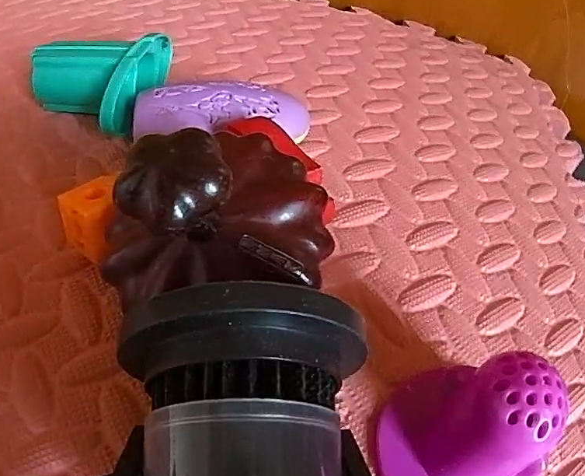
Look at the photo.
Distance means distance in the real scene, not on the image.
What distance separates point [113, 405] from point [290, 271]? 65 millimeters
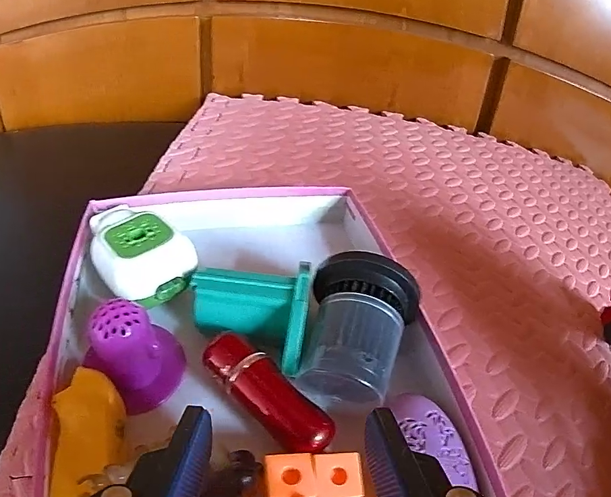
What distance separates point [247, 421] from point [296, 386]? 30 millimeters
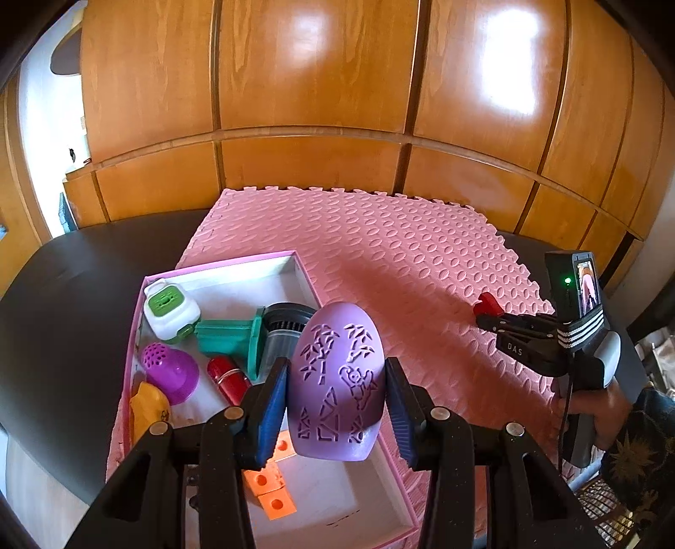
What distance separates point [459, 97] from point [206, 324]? 579 millimeters
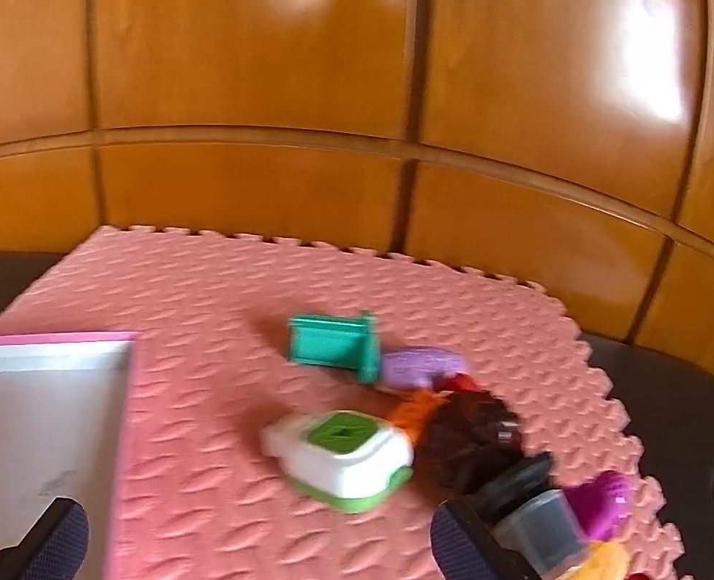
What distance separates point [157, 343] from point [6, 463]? 154 millimeters
